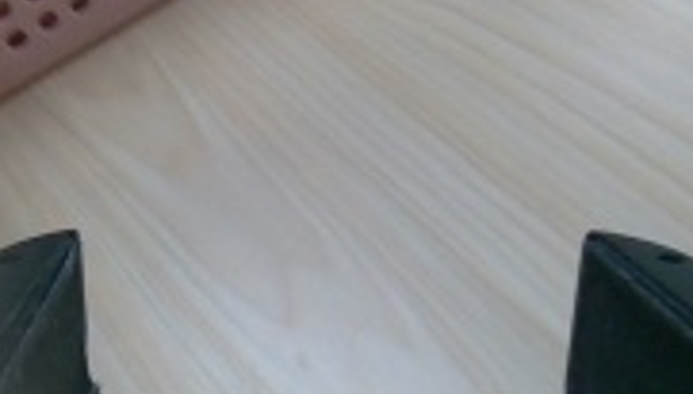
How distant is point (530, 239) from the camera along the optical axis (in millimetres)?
256

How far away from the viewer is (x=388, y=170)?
282 mm

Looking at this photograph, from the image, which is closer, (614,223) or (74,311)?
(74,311)

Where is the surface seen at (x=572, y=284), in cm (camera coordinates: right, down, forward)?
(6.3, 2.5, 24.3)

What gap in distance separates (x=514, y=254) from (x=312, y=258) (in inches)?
2.41

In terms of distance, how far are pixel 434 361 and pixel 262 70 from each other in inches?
5.70

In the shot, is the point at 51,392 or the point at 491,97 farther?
the point at 491,97

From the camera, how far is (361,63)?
320mm

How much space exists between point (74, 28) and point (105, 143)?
0.206 feet

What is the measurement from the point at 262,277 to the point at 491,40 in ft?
0.421

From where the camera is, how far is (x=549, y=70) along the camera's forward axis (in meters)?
0.301

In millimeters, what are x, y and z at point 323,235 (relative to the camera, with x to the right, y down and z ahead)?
(-8, 12, 268)

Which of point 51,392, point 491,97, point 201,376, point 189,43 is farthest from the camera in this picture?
point 189,43

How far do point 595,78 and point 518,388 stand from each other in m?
0.122

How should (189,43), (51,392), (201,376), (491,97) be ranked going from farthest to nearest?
1. (189,43)
2. (491,97)
3. (201,376)
4. (51,392)

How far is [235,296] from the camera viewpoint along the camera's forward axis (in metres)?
0.257

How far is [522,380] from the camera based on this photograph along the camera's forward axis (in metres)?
0.226

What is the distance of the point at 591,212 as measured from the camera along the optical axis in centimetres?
25.9

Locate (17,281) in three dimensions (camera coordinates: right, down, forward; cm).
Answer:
(-3.6, 0.9, 8.7)

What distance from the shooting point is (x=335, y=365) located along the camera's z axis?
236 millimetres

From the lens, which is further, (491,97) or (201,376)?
(491,97)

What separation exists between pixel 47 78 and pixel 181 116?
0.074m

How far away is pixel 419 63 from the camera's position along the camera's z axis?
315 millimetres
